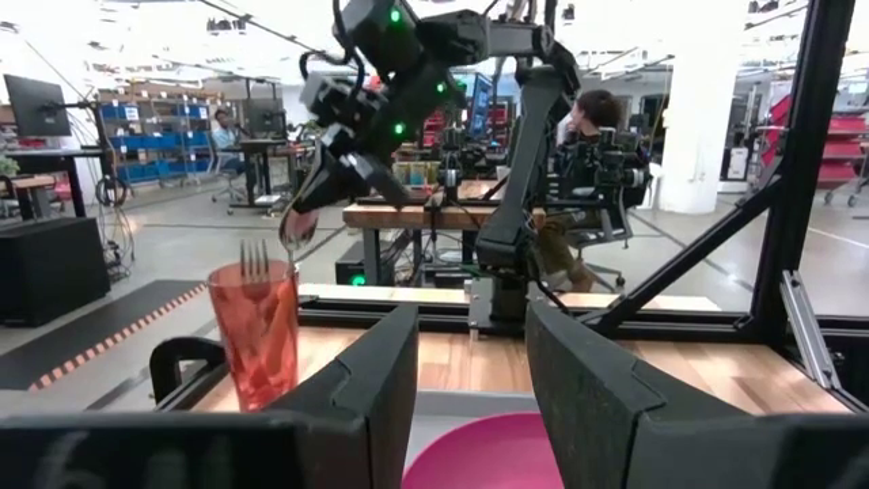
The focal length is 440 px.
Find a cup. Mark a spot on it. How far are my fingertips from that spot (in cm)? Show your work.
Where the fingertips would meet: pixel (478, 325), depth ≈ 11.0 cm
Cup: pixel (254, 304), depth ≈ 43.0 cm
Ahead = object depth - fingertip depth = 43.0 - 11.0 = 32.0 cm
Right of the fingertips ≈ -19.0 cm
Down from the fingertips ≈ 3.7 cm
Distance = √(ahead² + right² + down²) = √(32.0² + (-19.0)² + 3.7²) = 37.4 cm
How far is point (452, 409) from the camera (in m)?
0.470
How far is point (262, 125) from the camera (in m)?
5.245
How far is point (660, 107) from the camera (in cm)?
473.9
